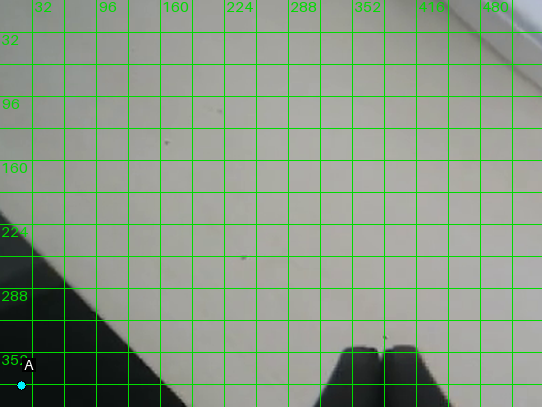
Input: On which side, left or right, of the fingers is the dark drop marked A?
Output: left
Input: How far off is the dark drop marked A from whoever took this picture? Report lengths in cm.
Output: about 32.6 cm
